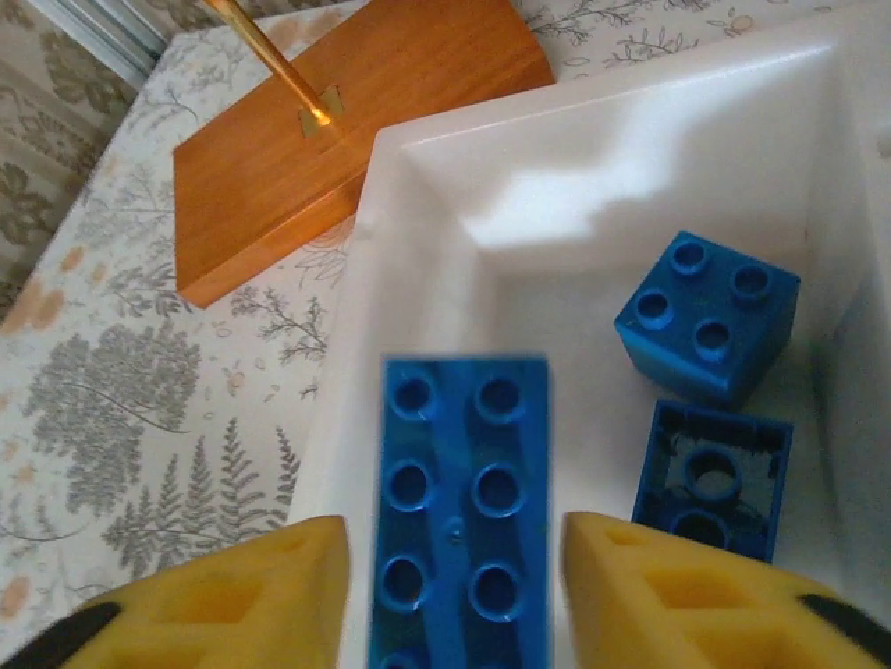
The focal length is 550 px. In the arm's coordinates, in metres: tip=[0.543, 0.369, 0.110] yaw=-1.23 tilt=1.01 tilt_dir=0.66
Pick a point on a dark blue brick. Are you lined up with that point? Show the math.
Dark blue brick: at (462, 484)
Spot straight below the gripper: (456, 541)
Offset right in the picture ~ 0.006 m
Offset up in the picture ~ 0.006 m
Picture right, in the arm's axes = (cos(yaw), sin(yaw)) = (cos(-1.23), sin(-1.23)) = (0.334, -0.942)
Picture up, in the arm's axes = (-sin(yaw), cos(yaw)) = (0.942, 0.334)
Move = offset right * picture right + offset up * picture up = 0.006 * (0.334, -0.942) + 0.006 * (0.942, 0.334) = (0.008, -0.004) m
Goal = tip + move = (0.543, 0.369) + (0.008, -0.004) = (0.551, 0.365) m
Length of the move = sqrt(0.008**2 + (-0.004)**2) = 0.009 m
Lined up (within 0.02 m)? 0.009 < 0.02, so yes
